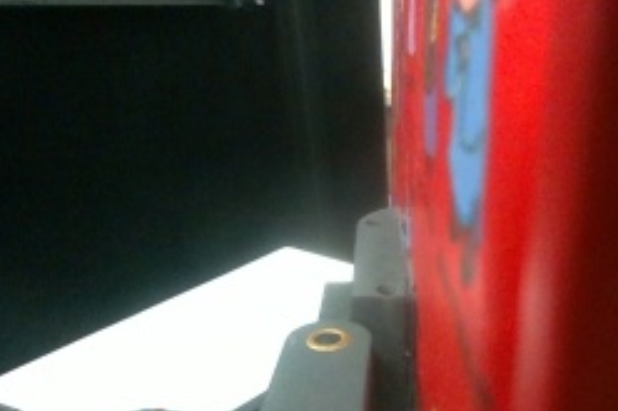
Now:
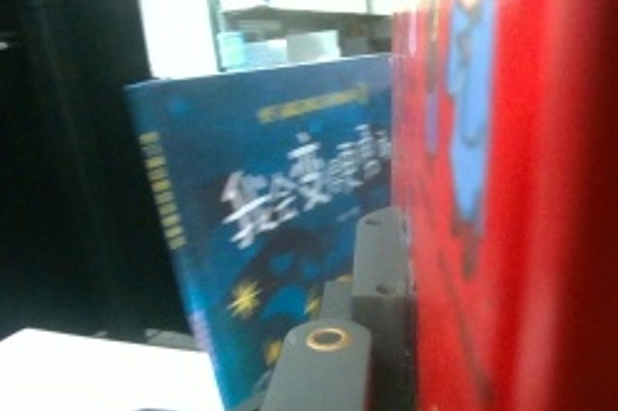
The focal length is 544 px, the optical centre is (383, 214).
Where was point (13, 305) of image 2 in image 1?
[244, 235]
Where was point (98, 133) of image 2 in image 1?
[326, 87]
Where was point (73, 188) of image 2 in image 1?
[300, 136]
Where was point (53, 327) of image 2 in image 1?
hidden
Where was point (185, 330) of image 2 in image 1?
hidden
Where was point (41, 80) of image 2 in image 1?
[284, 36]
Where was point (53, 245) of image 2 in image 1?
[279, 187]
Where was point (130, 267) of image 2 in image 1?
[339, 216]
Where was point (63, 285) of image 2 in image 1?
[283, 224]
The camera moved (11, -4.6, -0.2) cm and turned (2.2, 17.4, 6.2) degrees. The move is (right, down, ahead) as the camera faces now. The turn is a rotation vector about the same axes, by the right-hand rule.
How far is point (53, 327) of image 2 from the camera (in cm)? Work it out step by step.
In image 1: hidden, so can't triangulate
Depth ~ 149.9 cm
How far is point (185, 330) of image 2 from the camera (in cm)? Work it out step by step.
In image 1: hidden, so can't triangulate
Depth ~ 176.2 cm
